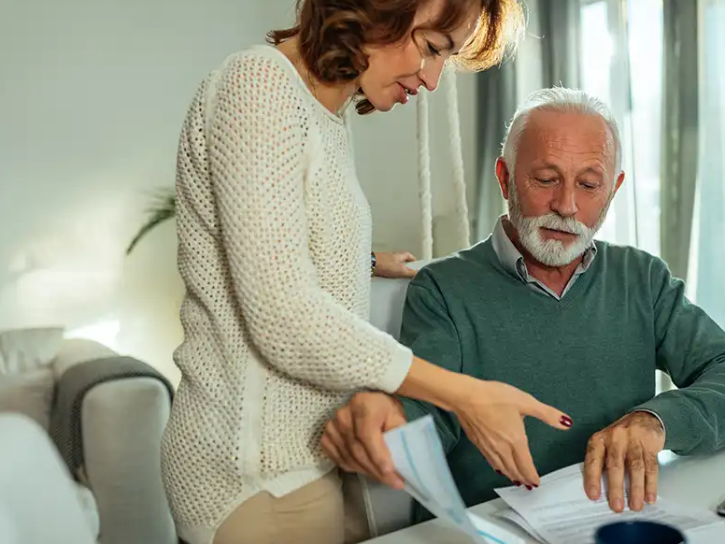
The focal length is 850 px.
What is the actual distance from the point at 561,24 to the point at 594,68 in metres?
0.19

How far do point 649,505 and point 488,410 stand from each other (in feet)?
1.06

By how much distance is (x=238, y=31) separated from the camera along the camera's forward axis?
3623 millimetres

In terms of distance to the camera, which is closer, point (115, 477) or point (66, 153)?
point (115, 477)

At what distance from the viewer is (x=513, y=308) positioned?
147cm

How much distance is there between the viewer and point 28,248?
3254mm

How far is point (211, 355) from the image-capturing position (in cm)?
96

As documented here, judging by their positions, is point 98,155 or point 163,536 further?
point 98,155

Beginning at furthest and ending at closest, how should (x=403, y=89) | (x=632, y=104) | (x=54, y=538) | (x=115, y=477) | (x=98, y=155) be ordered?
(x=98, y=155), (x=632, y=104), (x=115, y=477), (x=403, y=89), (x=54, y=538)

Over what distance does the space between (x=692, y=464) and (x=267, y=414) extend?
2.10 feet

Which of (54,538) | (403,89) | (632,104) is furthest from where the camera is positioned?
(632,104)

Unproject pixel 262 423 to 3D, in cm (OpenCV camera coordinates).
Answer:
(-11, 17, 96)

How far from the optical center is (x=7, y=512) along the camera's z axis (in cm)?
62

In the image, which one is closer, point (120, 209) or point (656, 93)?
point (656, 93)

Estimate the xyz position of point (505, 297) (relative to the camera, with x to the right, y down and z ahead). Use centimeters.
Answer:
(25, 4, 148)

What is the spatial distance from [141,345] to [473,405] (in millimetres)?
2762

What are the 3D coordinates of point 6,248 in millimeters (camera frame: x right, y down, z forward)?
(-1329, -89, 3217)

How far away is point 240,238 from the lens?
2.81 ft

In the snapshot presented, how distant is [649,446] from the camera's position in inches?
43.9

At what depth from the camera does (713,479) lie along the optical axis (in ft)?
3.75

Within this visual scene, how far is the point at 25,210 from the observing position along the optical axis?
3.24 metres

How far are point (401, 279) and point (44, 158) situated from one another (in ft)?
6.92

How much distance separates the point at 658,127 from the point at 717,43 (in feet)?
1.14
